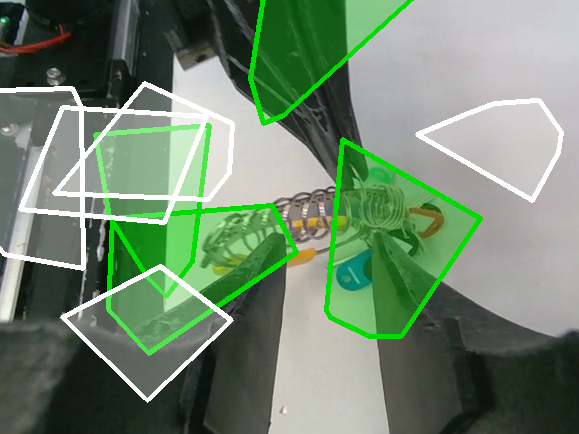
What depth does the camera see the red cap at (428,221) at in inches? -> roughly 12.8in
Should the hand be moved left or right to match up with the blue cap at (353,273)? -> right
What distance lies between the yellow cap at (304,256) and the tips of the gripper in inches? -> roughly 6.1in
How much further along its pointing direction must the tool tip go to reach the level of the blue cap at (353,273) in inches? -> roughly 2.3in
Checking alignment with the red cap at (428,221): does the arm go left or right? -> right
